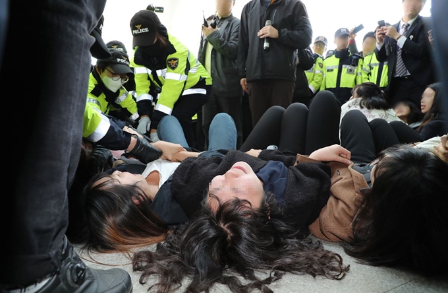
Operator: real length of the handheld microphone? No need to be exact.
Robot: 0.2 m
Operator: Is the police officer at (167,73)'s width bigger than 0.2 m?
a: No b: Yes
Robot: b: Yes
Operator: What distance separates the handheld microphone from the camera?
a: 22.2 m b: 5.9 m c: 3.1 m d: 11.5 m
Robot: c: 3.1 m
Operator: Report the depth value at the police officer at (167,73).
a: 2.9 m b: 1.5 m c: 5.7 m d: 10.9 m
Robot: a: 2.9 m
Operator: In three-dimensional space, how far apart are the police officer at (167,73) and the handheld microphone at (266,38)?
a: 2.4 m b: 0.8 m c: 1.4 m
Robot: b: 0.8 m
